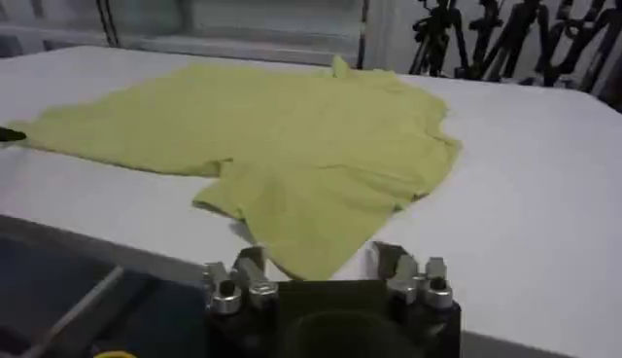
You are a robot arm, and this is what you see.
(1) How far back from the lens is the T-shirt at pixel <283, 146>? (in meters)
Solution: 0.370 m
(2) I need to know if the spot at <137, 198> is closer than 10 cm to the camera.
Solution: No
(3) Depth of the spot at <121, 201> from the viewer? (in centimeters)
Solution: 27.9 cm
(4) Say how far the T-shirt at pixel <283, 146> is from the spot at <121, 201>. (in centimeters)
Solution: 17.1 cm
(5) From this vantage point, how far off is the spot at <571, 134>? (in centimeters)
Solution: 43.4 cm
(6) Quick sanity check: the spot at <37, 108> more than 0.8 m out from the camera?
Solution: No
